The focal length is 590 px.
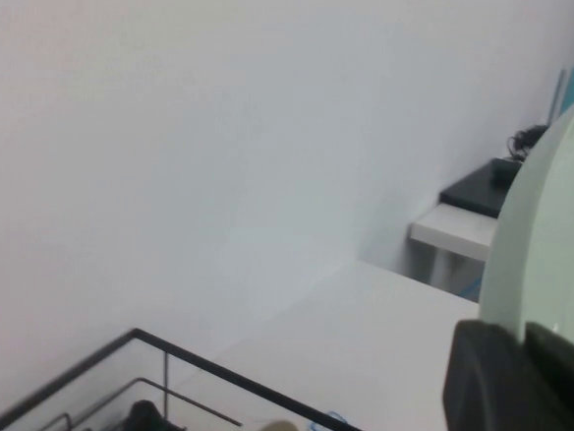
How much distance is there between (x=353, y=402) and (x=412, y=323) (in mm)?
203

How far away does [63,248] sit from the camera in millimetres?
501

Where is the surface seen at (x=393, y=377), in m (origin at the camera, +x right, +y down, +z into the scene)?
(0.134, 0.204, 0.753)

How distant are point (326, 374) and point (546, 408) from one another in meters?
0.69

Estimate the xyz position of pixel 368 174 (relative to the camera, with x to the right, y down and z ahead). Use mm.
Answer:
(127, -64, 933)

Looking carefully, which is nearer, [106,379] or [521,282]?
[521,282]

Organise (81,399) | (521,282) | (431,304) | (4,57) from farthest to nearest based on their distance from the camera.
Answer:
1. (431,304)
2. (81,399)
3. (4,57)
4. (521,282)

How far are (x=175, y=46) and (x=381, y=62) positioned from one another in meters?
0.40

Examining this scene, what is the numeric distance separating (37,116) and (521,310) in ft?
1.38

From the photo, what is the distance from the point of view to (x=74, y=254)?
0.51 m

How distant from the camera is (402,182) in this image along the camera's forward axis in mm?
1047

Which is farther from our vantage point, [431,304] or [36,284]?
[431,304]

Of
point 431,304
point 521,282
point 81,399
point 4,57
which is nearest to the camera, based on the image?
point 521,282

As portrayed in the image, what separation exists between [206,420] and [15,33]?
0.44 meters

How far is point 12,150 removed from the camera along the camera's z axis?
17.18 inches

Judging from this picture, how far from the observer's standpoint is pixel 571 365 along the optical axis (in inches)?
3.64

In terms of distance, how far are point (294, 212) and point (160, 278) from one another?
0.23m

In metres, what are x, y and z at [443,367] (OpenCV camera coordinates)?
(0.203, 0.197, 0.777)

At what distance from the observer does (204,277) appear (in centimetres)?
67.5

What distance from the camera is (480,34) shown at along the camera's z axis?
1114 mm

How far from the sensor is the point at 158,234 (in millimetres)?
594

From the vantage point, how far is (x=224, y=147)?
635 mm
